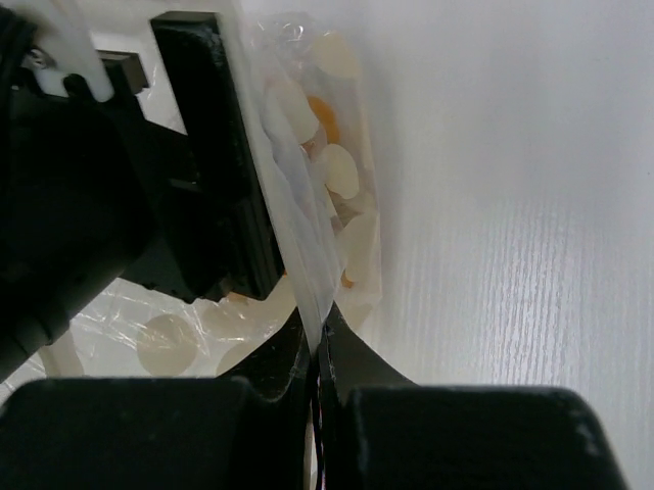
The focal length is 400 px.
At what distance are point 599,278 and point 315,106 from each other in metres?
0.172

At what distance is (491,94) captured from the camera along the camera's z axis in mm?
213

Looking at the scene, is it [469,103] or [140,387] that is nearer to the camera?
[140,387]

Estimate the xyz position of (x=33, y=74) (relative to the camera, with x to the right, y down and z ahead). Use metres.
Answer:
(-0.078, -0.046, 0.105)

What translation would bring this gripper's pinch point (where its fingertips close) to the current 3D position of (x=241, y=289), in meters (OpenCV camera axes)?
(-0.029, -0.004, 0.006)

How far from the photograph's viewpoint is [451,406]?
3.2cm

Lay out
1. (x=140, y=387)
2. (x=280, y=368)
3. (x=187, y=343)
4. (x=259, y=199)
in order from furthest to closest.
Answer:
(x=187, y=343) > (x=259, y=199) > (x=280, y=368) > (x=140, y=387)

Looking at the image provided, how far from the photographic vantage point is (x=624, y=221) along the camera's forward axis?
197 mm

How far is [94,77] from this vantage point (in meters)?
0.100

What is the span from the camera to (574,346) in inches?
8.00

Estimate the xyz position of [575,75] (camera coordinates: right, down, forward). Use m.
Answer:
(0.128, -0.089, 0.203)

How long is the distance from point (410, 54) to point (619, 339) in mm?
186

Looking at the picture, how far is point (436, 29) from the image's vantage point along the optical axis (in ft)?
0.722

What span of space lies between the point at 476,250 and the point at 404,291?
4.5cm

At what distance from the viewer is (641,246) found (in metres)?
0.196

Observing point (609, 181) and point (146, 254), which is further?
point (609, 181)

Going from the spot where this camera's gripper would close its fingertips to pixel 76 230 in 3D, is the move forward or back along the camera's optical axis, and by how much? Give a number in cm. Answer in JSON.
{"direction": "back", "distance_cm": 4.0}

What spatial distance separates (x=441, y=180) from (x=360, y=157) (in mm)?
47

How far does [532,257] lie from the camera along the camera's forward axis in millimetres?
208

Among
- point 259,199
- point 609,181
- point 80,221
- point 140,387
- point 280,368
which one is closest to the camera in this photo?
point 140,387

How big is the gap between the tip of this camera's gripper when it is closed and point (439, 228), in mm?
102

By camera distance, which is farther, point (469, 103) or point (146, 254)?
point (469, 103)

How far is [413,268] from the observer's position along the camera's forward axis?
22.4 centimetres

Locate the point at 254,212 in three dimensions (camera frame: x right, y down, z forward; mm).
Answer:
(-24, -12, 134)

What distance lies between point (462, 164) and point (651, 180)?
9.0cm

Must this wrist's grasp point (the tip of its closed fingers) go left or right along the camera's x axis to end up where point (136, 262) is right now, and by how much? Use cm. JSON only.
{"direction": "left", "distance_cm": 6.7}
